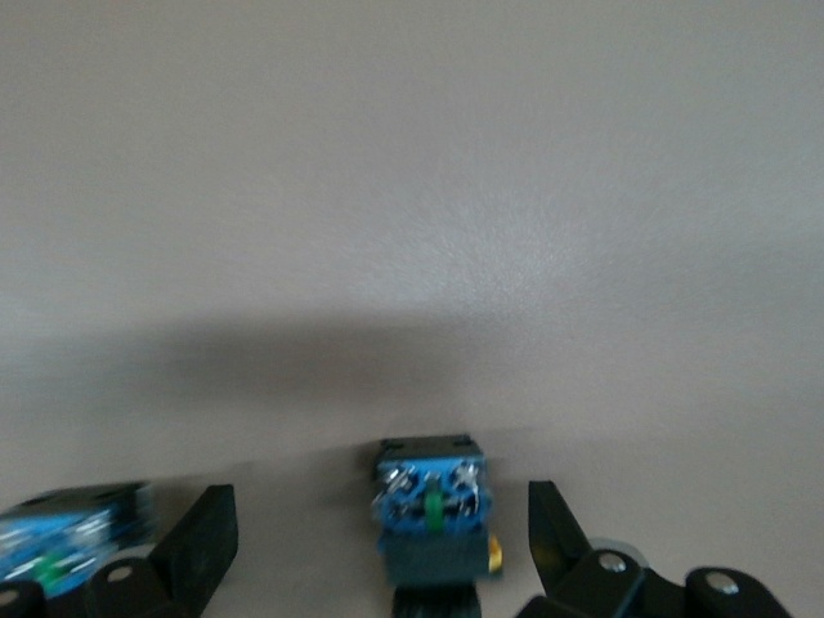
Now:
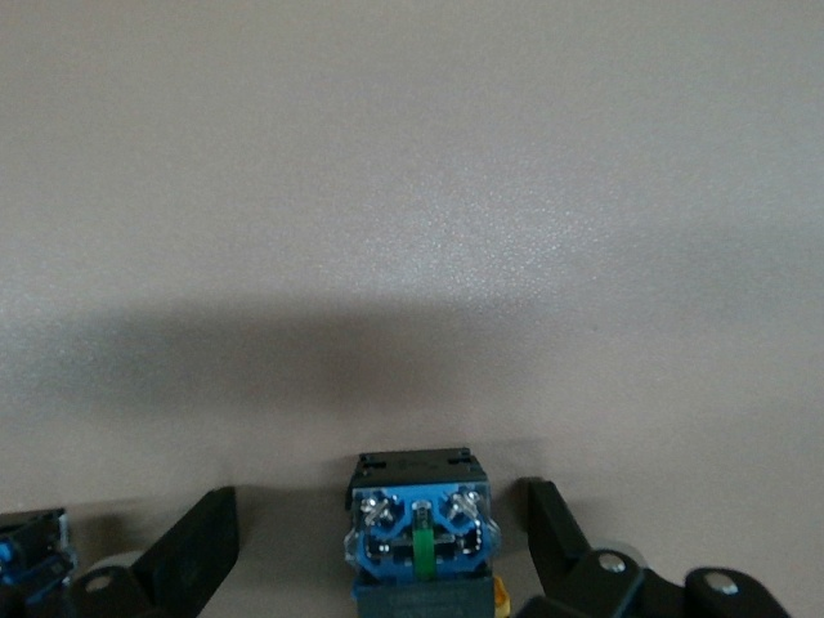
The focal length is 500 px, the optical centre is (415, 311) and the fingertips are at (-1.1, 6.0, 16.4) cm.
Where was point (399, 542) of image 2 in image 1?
[415, 505]
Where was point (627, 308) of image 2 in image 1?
[599, 321]
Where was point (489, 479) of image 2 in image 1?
[486, 456]
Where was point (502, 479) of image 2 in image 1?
[496, 457]
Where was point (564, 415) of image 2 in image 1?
[548, 408]
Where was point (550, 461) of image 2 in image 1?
[536, 444]
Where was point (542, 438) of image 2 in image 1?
[530, 427]
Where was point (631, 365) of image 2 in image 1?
[602, 367]
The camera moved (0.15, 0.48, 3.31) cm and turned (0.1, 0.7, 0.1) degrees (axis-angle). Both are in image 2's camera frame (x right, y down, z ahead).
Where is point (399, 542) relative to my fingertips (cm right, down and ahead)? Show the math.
Same point in image 1: (415, 505)
Lens distortion: small
Corrected for the turn = (415, 505) rotated by (-0.1, -0.7, -0.1) degrees = (409, 506)
Parallax in y = 506 - 542 = -36 px
Pixels from centre = 506 - 311 = 195 px
Depth = (focal length * move down - pixels from centre * move ahead) / parallax = (500 * 0.48 - 195 * 3.31) / (-36) = (240 - 645.45) / (-36) = -405.45 / (-36) = 11.3 cm
Right of the camera = (x - centre x) * depth / focal length = (399 - 415) * 11.3 / 500 = -0.4 cm
Down from the camera = (y - centre y) * depth / focal length = (542 - 311) * 11.3 / 500 = 5.2 cm
Offset = (right, down, depth) - fingertips = (-0.4, 5.2, 11.3) - (-1.1, 6.0, 16.4) = (0.7, -0.8, -5.1) cm
Between the fingers? no
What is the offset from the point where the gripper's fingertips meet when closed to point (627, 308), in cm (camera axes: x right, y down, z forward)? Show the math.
Same point in image 1: (599, 321)
Lens distortion: small
Corrected for the turn = (599, 321) rotated by (-0.1, -0.7, -0.1) degrees = (592, 322)
Parallax in x = 592 - 627 = -35 px
Pixels from centre = 592 - 415 = 177 px
Depth = (focal length * move right - pixels from centre * move ahead) / parallax = (500 * 0.15 - 177 * 3.31) / (-35) = (75 - 585.87) / (-35) = -510.87 / (-35) = 14.6 cm
Right of the camera = (x - centre x) * depth / focal length = (627 - 415) * 14.6 / 500 = 6.2 cm
Down from the camera = (y - centre y) * depth / focal length = (308 - 311) * 14.6 / 500 = -0.1 cm
Offset = (right, down, depth) - fingertips = (6.2, -0.1, 14.6) - (-1.1, 6.0, 16.4) = (7.3, -6.1, -1.8) cm
Between the fingers? no
